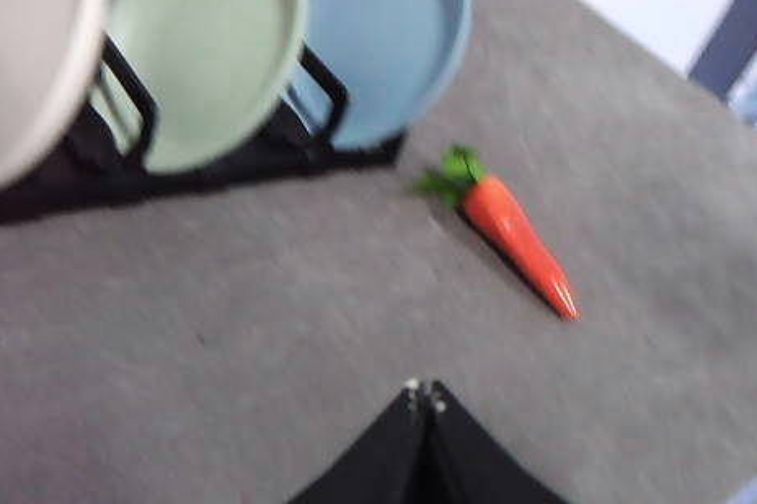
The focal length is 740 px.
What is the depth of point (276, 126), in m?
0.619
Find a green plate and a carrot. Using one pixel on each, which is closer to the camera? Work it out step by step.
Green plate: at (208, 20), depth ~ 55.2 cm
Carrot: at (462, 183), depth ~ 63.6 cm
Compare the depths: 55.2 < 63.6
Answer: green plate
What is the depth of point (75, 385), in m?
0.407
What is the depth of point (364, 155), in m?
0.635
